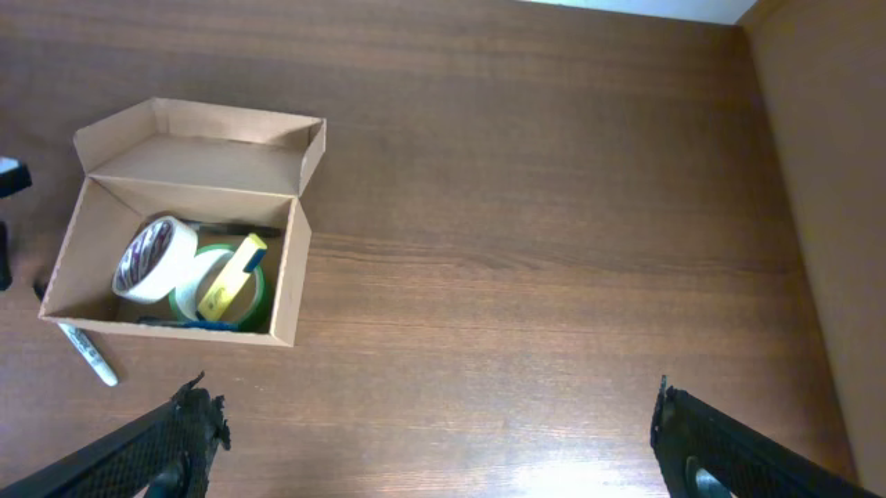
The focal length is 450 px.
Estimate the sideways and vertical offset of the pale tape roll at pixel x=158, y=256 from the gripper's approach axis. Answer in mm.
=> Move the gripper 274 millimeters to the left and 116 millimeters down.
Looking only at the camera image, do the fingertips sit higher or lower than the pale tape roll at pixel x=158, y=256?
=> In the camera image, the fingertips appear lower than the pale tape roll at pixel x=158, y=256.
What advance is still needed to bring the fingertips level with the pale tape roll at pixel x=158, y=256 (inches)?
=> Roughly 12.5 inches.
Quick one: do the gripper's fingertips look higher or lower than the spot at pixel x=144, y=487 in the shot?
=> In the shot, the gripper's fingertips appear higher than the spot at pixel x=144, y=487.
